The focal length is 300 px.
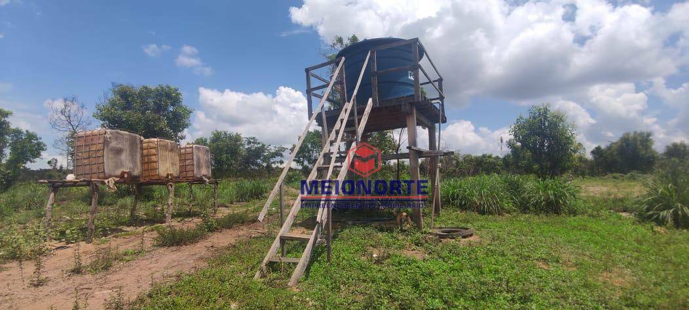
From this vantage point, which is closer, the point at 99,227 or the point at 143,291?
the point at 143,291

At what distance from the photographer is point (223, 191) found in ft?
50.0

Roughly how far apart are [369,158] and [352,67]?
2675mm

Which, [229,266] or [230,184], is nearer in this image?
[229,266]

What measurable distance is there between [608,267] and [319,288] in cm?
433

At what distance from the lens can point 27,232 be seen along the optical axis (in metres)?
6.83

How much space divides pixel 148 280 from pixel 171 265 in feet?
2.35

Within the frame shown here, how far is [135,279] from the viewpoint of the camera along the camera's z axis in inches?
183

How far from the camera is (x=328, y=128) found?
31.2ft

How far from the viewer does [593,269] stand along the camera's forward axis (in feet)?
14.4

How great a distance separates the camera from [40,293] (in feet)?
13.8

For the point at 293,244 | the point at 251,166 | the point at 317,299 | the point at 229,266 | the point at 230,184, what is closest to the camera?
the point at 317,299

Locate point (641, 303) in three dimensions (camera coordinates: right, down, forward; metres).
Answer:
(3.30, 1.65, 3.30)

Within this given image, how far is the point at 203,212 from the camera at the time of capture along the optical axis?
35.1 ft

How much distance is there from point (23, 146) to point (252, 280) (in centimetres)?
2977

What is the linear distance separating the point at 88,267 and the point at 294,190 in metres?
14.5

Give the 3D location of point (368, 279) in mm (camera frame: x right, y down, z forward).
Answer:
(336, 1751, 4188)

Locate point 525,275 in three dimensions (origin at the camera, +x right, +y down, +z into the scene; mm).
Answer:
(2487, 1655, 4086)

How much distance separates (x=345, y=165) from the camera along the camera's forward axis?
5.69 metres

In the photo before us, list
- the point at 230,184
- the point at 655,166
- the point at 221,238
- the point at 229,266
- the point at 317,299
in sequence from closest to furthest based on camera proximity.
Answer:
the point at 317,299 < the point at 229,266 < the point at 221,238 < the point at 655,166 < the point at 230,184

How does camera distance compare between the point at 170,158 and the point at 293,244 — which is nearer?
the point at 293,244

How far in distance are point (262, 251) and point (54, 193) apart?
18.6ft

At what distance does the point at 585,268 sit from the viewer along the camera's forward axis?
14.5 feet
